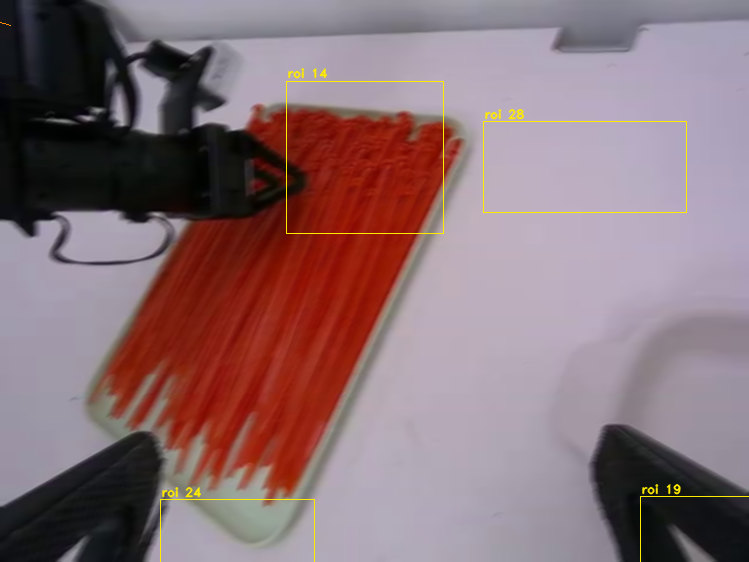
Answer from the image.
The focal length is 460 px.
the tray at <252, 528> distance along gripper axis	6 inches.
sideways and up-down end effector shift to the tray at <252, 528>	Left by 4 inches, then down by 9 inches.
